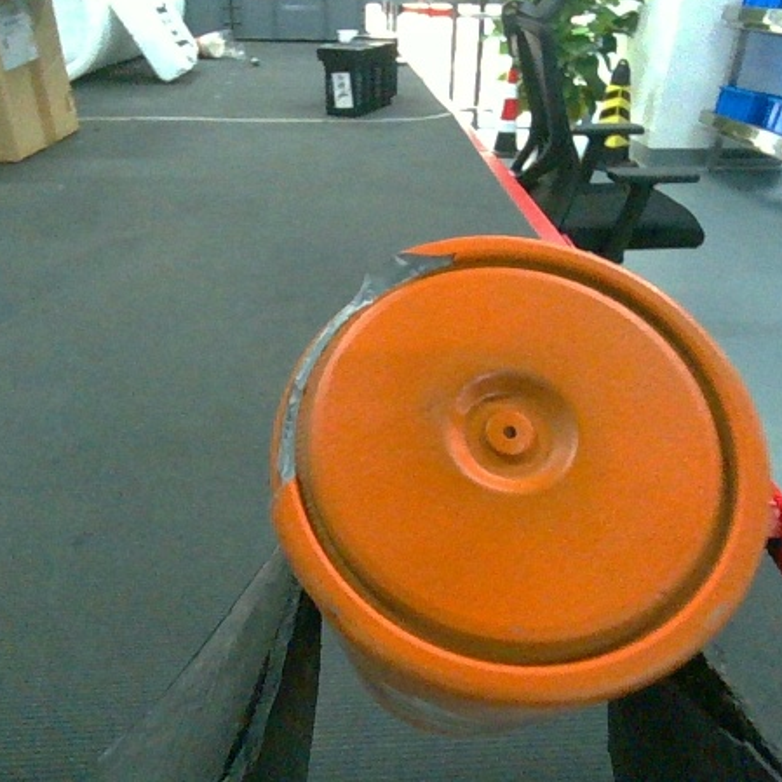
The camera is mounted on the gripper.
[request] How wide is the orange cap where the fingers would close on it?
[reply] 1.8 in
